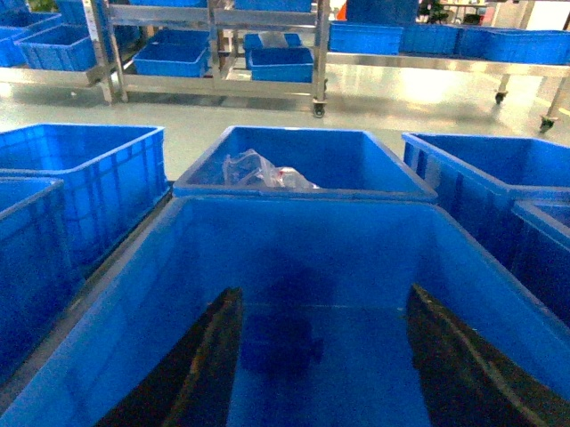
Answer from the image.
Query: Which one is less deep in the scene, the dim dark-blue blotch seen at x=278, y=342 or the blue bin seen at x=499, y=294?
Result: blue bin
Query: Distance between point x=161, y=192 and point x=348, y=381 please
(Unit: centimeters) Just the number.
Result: 67.3
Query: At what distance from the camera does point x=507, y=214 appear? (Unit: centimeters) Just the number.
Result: 48.4
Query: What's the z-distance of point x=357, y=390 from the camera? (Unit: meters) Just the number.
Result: 0.383
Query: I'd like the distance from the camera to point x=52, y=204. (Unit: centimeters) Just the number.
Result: 45.6
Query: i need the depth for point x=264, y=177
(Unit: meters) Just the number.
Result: 0.675
